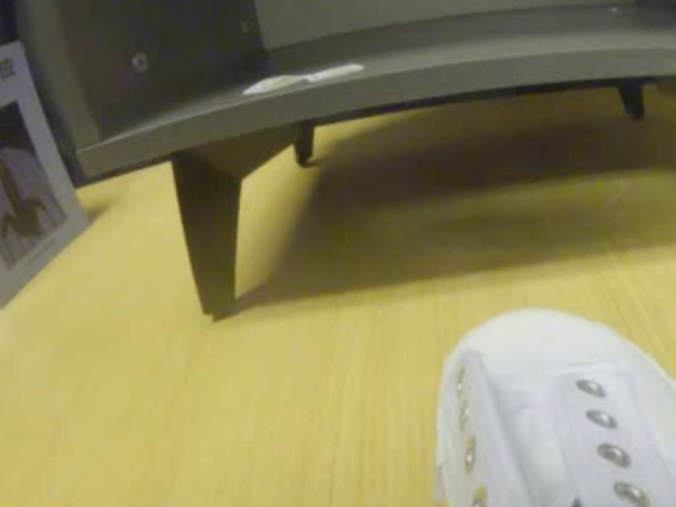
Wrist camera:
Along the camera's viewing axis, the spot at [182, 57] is 34 centimetres out.
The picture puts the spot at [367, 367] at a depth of 26 centimetres.
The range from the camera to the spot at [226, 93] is 28 centimetres.
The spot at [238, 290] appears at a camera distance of 36 centimetres.
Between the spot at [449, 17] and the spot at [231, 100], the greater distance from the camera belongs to the spot at [449, 17].
